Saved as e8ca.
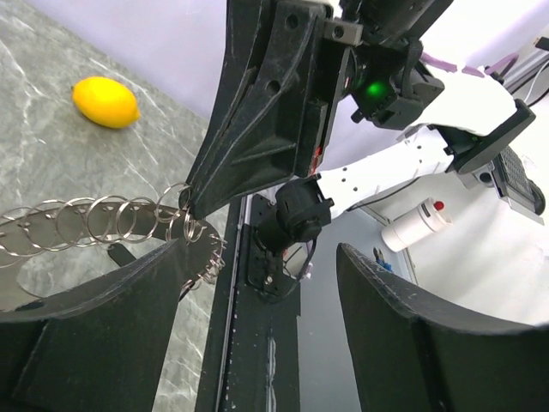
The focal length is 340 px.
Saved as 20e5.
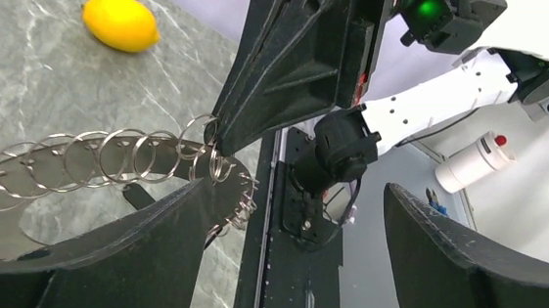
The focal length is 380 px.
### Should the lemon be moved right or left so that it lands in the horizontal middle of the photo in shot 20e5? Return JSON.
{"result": "right"}

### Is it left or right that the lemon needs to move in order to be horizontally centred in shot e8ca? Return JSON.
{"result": "right"}

